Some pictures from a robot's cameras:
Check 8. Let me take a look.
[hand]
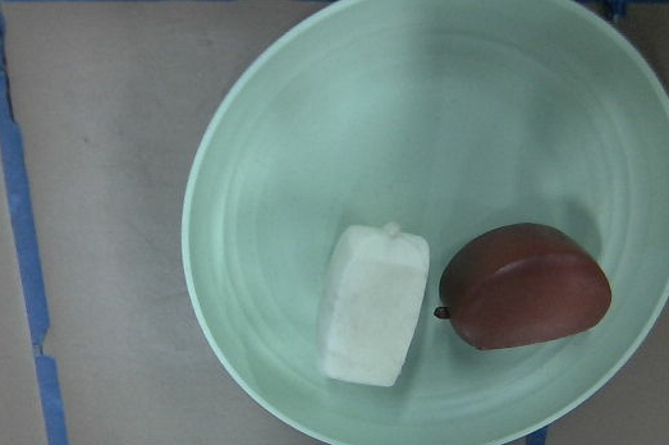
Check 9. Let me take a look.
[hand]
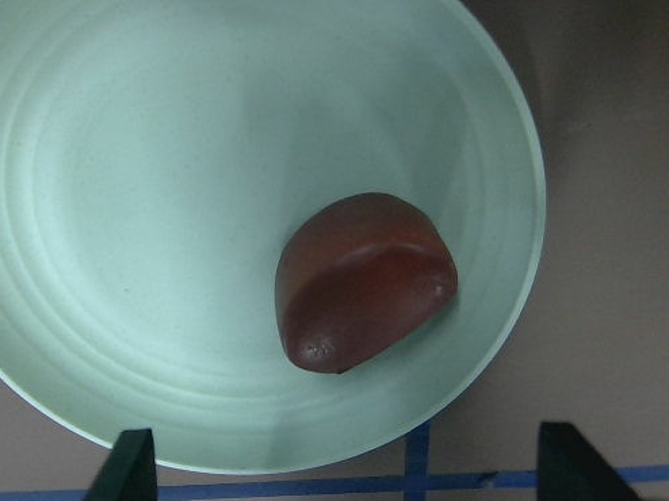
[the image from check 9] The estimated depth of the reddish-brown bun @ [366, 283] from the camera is 8 inches.
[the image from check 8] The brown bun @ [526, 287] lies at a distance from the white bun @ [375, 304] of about 2 inches.
